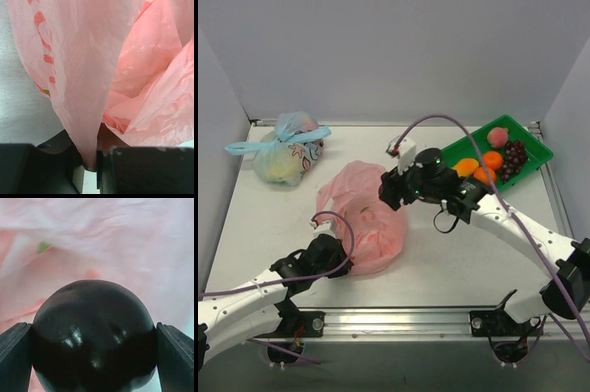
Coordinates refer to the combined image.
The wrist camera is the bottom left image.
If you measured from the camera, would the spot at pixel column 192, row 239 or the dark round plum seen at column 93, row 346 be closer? The dark round plum seen at column 93, row 346
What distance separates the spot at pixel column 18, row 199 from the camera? 26.2 centimeters
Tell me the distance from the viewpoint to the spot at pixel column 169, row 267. 38.1 centimeters
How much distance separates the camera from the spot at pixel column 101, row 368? 11.5 centimeters
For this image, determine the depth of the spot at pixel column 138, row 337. 12.7 centimeters
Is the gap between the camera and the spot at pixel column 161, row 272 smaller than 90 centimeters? Yes
